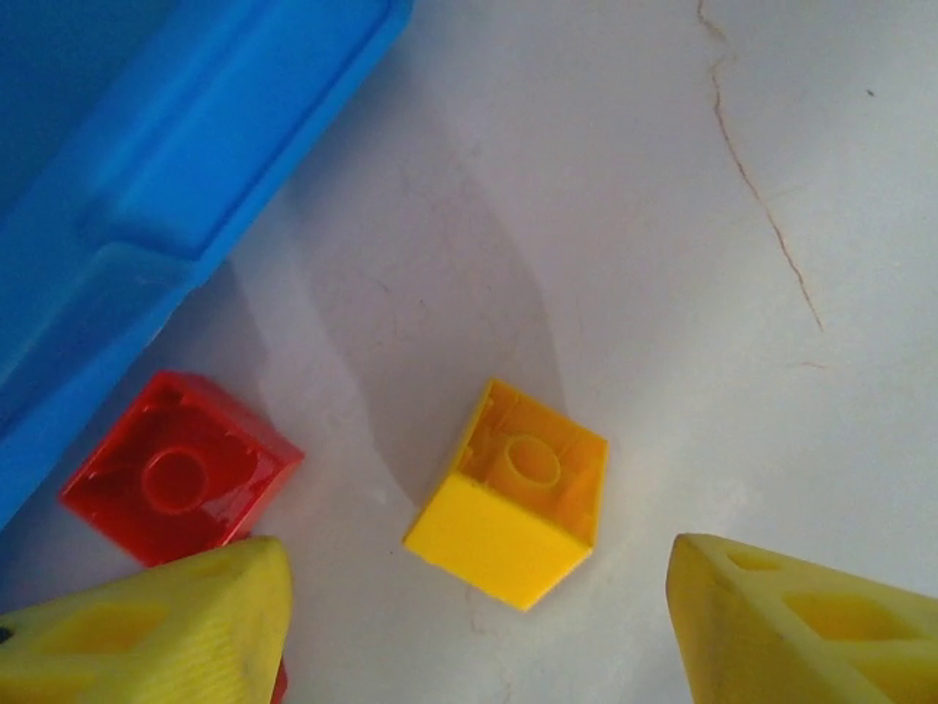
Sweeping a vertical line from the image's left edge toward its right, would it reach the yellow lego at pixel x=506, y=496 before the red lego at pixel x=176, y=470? no
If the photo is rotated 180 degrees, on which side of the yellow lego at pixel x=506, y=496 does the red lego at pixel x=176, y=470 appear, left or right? right
